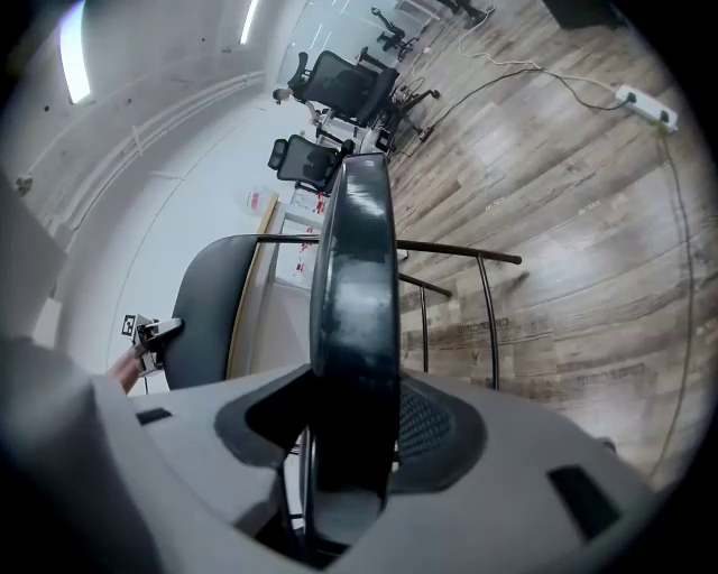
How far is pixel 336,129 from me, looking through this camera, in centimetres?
229.2 centimetres

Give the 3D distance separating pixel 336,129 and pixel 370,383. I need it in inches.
140.0 inches

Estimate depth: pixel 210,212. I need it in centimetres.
142.6 centimetres

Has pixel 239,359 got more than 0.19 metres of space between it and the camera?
yes

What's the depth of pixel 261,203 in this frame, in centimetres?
152.5 centimetres

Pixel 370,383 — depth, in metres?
0.079 metres

